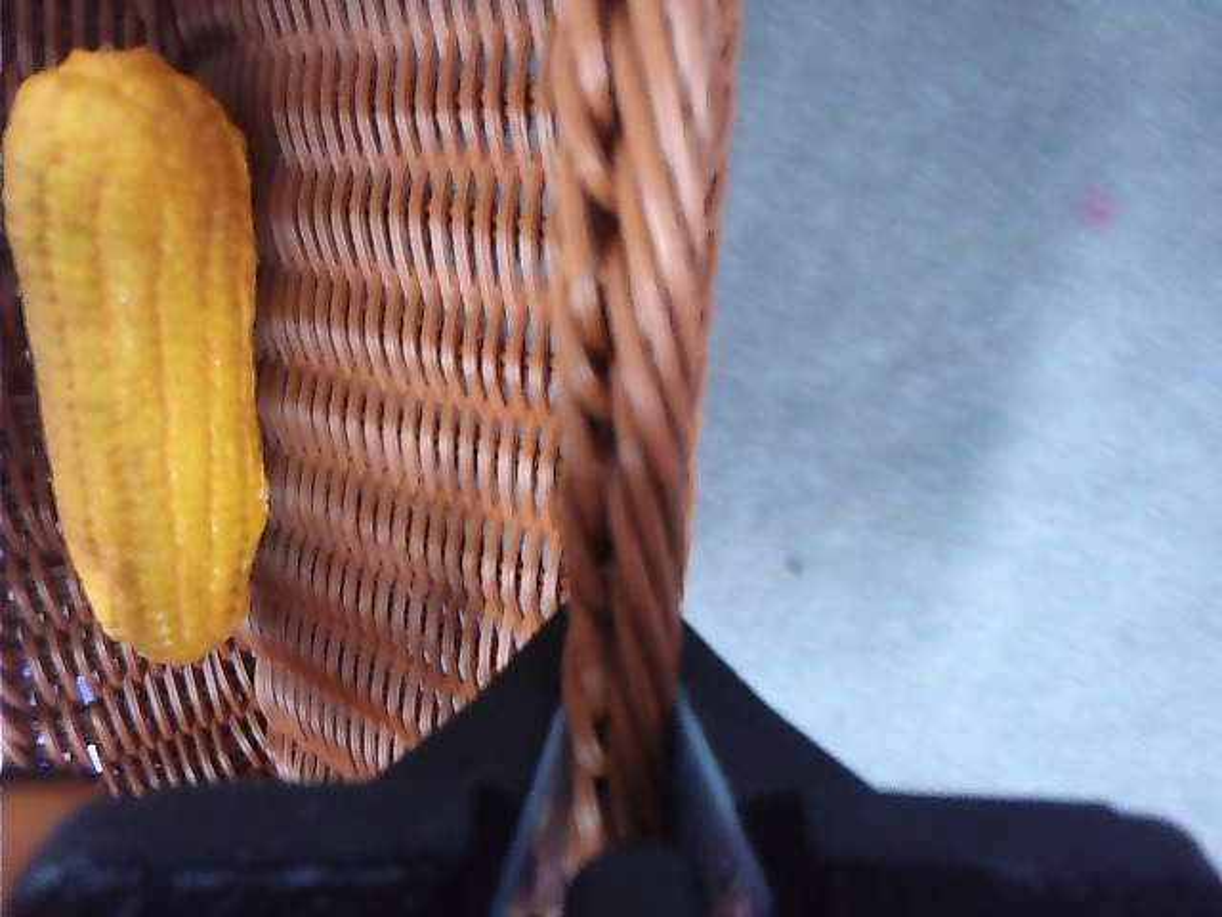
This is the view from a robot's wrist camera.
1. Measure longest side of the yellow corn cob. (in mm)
133
